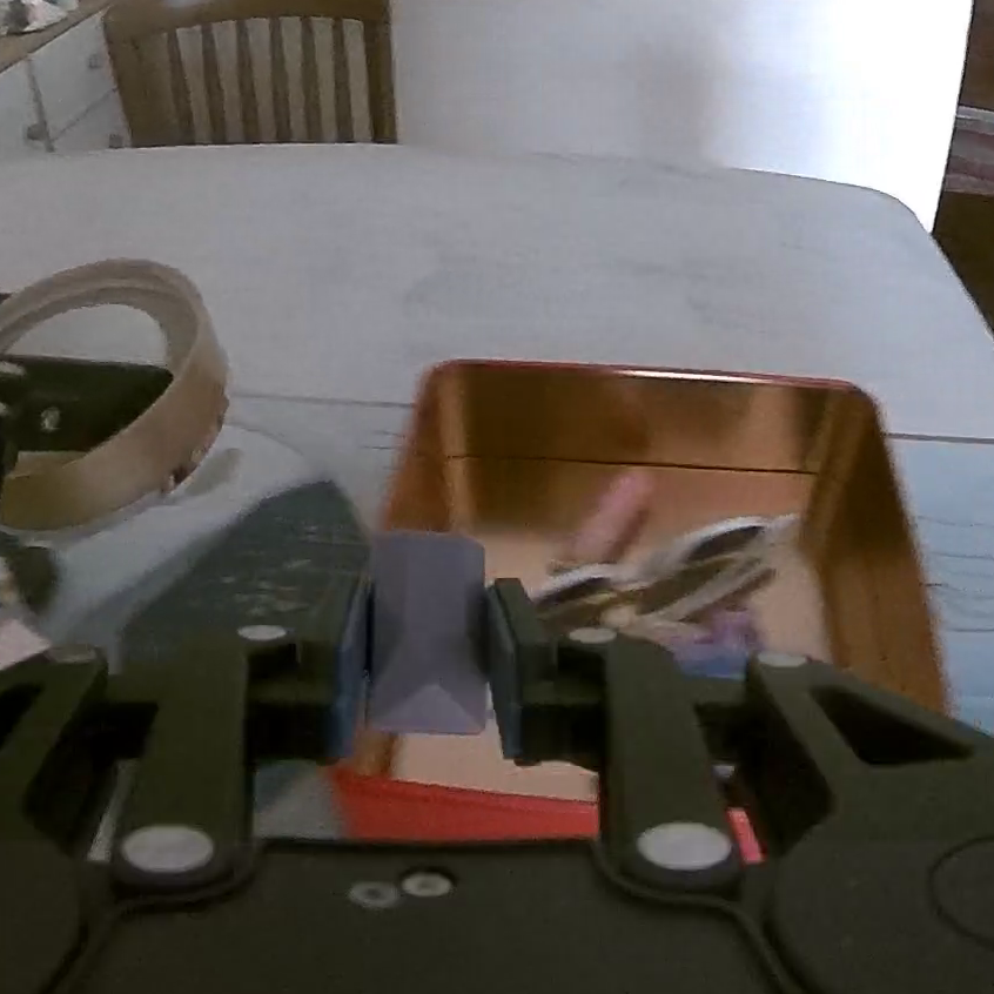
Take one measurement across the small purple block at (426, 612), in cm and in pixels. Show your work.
Actual span ≈ 3.0 cm
Edge pixels: (425, 531), (428, 734)
Apparent span = √((428 − 425)² + (734 − 531)²) = 203 px
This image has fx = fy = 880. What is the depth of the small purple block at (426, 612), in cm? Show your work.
Depth = focal length × actual span / apparent span = 880 × 3.0 / 203 = 13.0 cm
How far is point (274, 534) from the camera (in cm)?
36.8
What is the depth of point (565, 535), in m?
0.354
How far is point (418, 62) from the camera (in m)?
1.242
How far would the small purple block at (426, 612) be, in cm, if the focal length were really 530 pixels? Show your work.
Depth = focal length × actual span / apparent span = 530 × 3.0 / 203 = 7.8 cm
